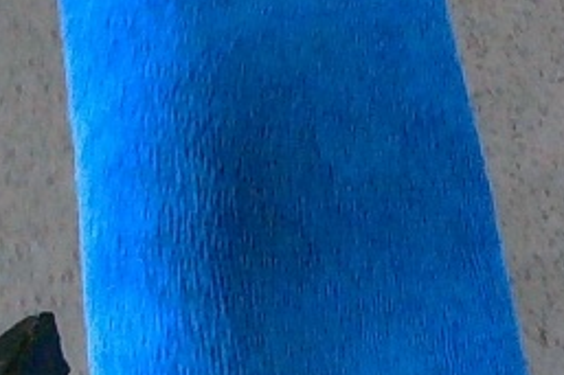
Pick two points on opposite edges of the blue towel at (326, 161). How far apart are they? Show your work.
Physical size ~ 10.3 cm
Opposite edges: (77, 186), (479, 147)
Size in the image = sqrt((479 - 77)**2 + (186 - 147)**2) = 404 px
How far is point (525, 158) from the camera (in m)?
0.36
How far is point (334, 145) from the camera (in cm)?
21.1
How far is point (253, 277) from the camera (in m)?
0.19
